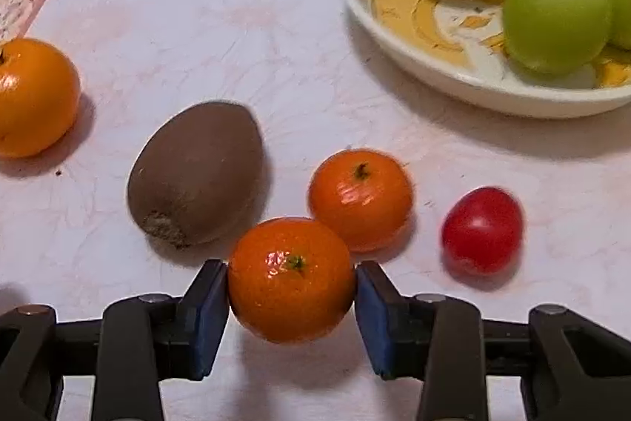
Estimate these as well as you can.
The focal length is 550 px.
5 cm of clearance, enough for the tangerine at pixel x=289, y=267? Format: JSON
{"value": true}
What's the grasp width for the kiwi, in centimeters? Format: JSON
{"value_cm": 6.3}
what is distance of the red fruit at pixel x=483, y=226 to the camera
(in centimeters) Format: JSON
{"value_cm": 18.2}
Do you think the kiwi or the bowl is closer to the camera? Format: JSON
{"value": "kiwi"}
